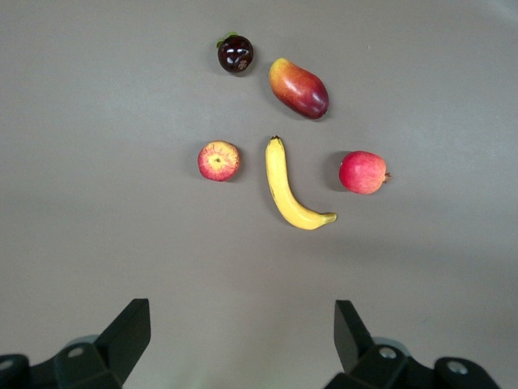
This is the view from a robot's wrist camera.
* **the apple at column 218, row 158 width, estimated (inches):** 3
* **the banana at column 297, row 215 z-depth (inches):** 22
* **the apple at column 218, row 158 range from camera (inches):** 21
